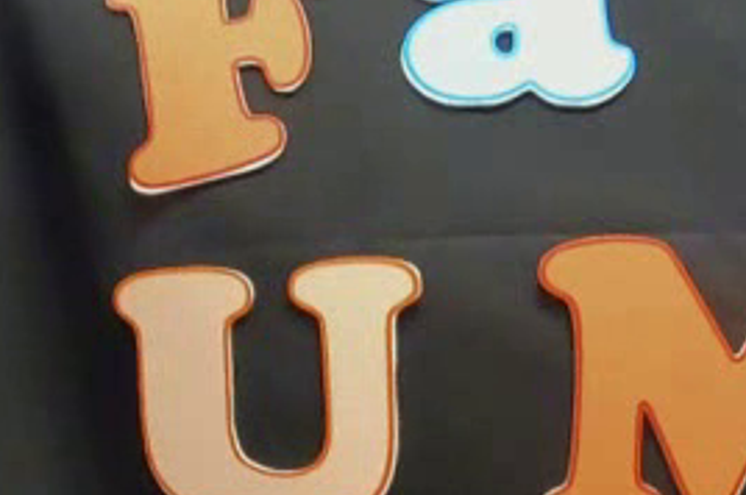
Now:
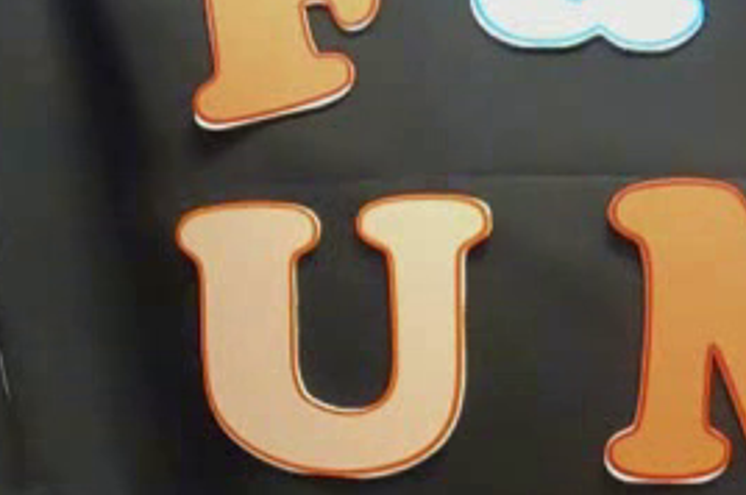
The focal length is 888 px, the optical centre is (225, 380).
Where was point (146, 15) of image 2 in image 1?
[84, 77]
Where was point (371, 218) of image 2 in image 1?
[303, 283]
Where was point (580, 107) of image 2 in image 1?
[511, 164]
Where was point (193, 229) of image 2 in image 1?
[129, 295]
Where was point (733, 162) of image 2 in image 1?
[665, 216]
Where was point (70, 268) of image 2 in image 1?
[11, 329]
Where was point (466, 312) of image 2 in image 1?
[398, 375]
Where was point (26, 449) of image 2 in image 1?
out of view
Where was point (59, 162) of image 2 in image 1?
out of view
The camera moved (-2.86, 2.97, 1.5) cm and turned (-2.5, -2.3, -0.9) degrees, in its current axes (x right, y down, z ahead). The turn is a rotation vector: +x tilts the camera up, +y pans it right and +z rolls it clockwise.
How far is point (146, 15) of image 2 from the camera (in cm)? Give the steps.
Same point in image 1: (84, 77)
Lens distortion: too large to triangulate
Estimated depth: about 91.3 cm
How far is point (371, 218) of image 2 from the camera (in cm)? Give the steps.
Same point in image 1: (303, 283)
Lens distortion: too large to triangulate
Estimated depth: about 83.8 cm
